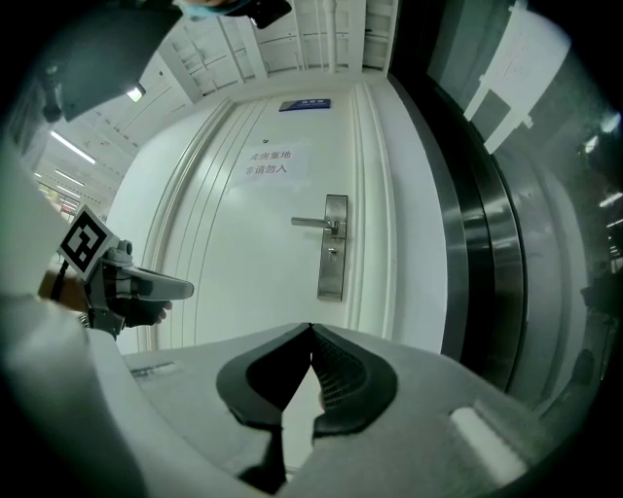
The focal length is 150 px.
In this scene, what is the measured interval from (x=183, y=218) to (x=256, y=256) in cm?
43.8

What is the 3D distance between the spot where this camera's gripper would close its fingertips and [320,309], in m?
0.31

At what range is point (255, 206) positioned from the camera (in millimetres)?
483

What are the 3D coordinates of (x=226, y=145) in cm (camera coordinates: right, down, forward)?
(-44.1, -51.7, 58.3)

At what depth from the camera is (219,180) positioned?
0.53 metres

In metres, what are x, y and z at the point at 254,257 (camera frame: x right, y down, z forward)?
(-0.189, 0.030, 0.447)

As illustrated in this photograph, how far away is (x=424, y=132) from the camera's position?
40.8 cm

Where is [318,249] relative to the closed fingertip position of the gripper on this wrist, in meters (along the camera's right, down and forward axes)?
(0.021, -0.048, 0.322)

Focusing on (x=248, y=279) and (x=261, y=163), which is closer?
(x=248, y=279)

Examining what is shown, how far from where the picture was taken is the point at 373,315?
329 mm

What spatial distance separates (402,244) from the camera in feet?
1.20

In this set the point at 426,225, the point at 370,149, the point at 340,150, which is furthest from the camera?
the point at 340,150

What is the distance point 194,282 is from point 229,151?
1.992 ft

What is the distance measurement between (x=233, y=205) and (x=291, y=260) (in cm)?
31.2

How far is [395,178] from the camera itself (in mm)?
410

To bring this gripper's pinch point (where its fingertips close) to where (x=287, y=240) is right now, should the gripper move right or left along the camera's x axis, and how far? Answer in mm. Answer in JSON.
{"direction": "left", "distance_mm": 74}

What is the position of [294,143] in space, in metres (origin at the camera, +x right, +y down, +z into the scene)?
(-0.080, -0.431, 0.527)

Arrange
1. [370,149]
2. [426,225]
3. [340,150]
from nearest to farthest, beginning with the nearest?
[426,225], [370,149], [340,150]

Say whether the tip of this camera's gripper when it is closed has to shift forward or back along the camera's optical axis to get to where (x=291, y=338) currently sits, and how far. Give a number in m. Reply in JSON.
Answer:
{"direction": "back", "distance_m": 0.023}

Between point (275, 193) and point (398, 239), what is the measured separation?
1.371 feet

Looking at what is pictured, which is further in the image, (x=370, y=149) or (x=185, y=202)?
(x=185, y=202)

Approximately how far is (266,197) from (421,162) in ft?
1.91

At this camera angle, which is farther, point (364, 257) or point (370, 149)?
point (370, 149)

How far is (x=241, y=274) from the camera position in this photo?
440mm

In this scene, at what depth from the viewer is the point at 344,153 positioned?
1.607 feet

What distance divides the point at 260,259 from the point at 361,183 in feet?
1.30

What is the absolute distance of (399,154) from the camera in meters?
0.43
